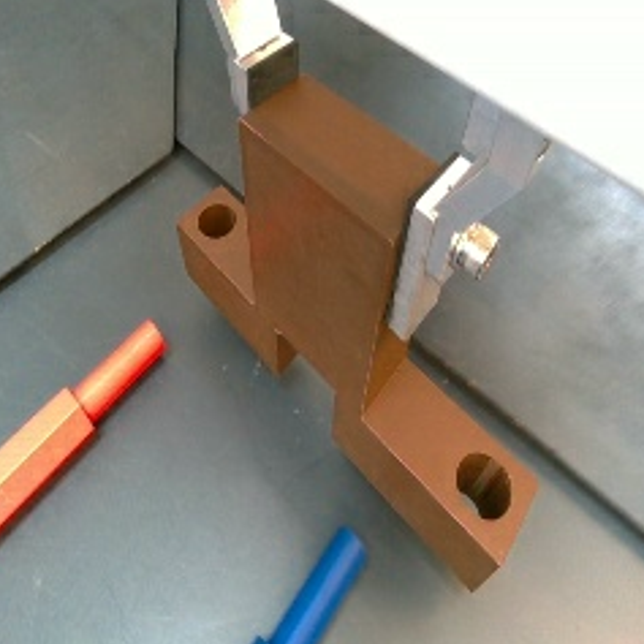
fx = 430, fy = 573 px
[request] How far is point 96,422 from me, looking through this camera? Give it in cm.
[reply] Approx. 20.7 cm.
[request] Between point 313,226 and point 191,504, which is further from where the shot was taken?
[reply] Point 191,504.
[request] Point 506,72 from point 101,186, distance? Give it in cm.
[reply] Approx. 27.3 cm.
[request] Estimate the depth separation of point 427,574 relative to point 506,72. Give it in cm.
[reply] Approx. 11.5 cm.
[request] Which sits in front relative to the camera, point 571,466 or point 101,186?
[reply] Point 571,466.
